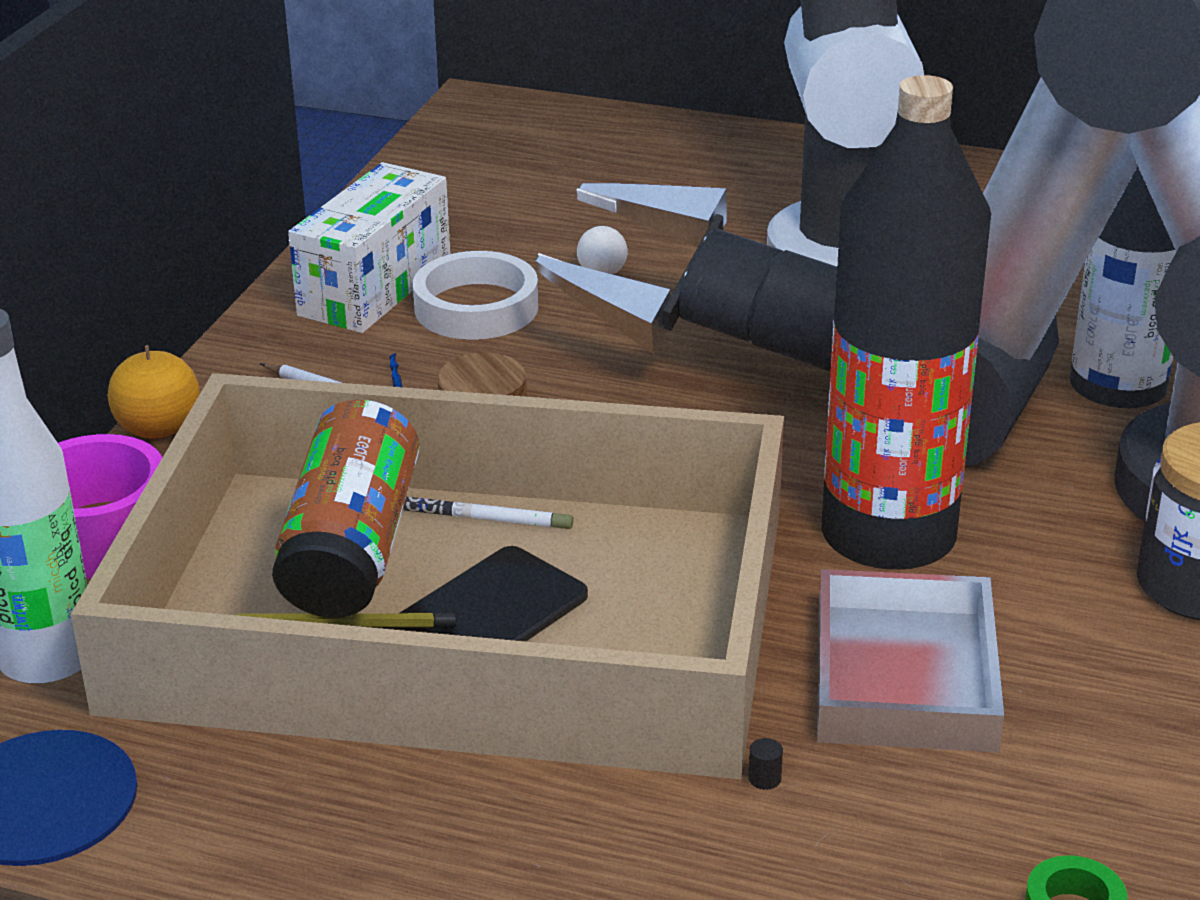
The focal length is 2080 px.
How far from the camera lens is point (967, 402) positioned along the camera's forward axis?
127.3cm

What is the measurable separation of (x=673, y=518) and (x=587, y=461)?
0.222 feet

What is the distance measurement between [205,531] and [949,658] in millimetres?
485

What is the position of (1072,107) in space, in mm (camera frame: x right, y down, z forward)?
(280, -203, 1229)

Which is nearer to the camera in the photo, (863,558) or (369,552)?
(369,552)

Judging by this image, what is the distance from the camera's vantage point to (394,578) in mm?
1310

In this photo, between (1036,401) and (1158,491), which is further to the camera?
(1036,401)

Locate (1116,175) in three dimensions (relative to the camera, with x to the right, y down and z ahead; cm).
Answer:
(31.7, -16.9, 127.5)

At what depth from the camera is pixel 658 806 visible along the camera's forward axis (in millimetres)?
1141

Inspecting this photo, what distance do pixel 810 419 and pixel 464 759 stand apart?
1.366 feet

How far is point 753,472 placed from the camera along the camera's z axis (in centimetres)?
134.3

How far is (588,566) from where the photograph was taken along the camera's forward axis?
1.318 metres

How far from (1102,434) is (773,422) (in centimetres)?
26.8

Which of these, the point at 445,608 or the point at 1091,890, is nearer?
the point at 1091,890

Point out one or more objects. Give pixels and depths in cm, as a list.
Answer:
- box [368,246]: 154.4 cm
- tray [908,661]: 123.7 cm

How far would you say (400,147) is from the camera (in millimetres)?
1838

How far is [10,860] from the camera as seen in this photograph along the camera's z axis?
1.106 meters

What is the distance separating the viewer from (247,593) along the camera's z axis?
1.298 meters
